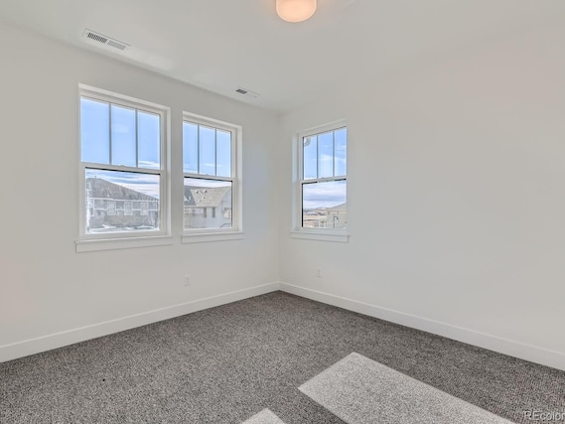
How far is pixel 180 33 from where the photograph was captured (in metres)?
2.41

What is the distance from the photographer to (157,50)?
2.65 m

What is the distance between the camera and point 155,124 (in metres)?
3.23

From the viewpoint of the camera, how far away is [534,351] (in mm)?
2426

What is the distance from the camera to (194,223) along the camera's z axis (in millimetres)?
3580

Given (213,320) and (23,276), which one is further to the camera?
(213,320)

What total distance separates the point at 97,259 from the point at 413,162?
10.5 ft

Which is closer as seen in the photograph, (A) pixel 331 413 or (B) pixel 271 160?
(A) pixel 331 413

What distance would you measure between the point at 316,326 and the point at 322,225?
1360 millimetres

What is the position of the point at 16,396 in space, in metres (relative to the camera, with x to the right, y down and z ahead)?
(-1.68, 1.17, 1.83)

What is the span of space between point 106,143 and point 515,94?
3.63 m

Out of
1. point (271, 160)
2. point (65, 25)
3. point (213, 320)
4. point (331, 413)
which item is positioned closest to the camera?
point (331, 413)

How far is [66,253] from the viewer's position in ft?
8.33

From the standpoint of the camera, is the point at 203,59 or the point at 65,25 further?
the point at 203,59

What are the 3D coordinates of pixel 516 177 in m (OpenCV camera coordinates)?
(1.88, -0.28, 2.51)

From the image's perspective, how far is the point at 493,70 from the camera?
261cm

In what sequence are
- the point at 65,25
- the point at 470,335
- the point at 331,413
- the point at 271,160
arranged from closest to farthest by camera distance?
the point at 331,413 < the point at 65,25 < the point at 470,335 < the point at 271,160

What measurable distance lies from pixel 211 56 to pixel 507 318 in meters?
3.44

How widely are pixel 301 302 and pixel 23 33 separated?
12.5 ft

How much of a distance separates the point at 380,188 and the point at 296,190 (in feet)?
4.22

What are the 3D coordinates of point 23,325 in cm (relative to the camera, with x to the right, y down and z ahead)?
(-209, 91, 233)

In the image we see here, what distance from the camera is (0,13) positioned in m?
2.13

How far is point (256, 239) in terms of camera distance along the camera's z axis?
4.16m
